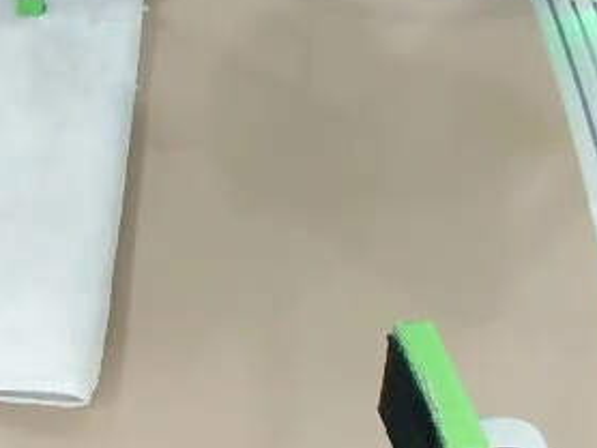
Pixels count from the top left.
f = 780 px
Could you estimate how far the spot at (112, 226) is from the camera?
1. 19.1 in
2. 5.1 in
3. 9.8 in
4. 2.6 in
1

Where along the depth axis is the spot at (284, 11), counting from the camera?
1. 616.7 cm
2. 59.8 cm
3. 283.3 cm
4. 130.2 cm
2

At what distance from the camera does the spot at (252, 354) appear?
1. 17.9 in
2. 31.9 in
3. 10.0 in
1

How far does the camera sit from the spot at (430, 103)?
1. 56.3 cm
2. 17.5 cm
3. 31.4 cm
1

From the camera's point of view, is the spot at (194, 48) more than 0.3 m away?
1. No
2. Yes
2

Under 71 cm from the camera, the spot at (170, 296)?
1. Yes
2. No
1

